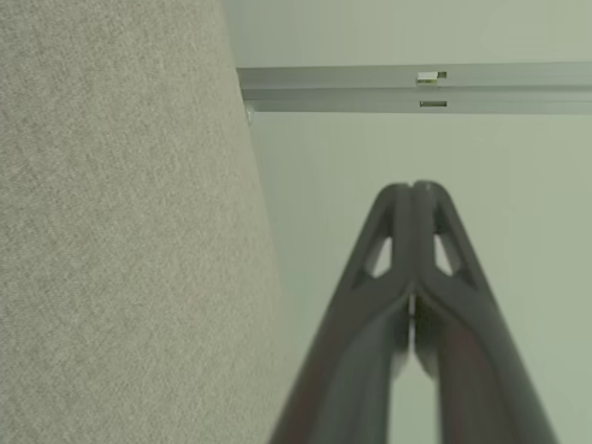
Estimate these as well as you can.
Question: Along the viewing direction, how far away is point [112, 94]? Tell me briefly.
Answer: 266 mm from the camera.

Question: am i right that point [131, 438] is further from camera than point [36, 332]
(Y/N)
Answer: Y

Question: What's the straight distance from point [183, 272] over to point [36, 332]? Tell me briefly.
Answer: Roughly 112 mm in a straight line.

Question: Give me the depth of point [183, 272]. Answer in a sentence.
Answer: I'd say 336 mm.

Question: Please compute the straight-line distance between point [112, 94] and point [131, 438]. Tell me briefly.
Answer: Estimated: 156 mm.

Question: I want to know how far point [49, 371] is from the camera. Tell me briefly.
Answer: Estimated at 238 mm.

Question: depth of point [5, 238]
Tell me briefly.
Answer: About 213 mm.

